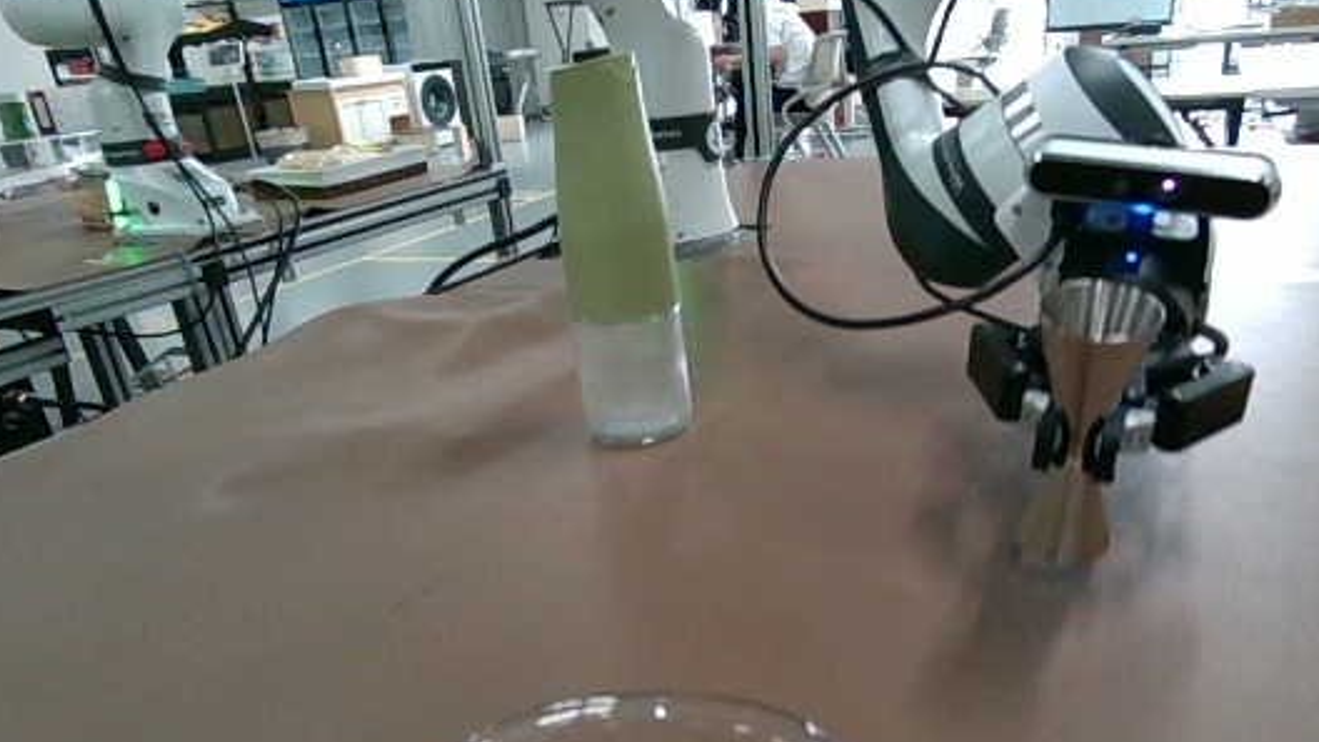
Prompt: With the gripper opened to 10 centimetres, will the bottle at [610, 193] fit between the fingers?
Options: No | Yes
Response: Yes

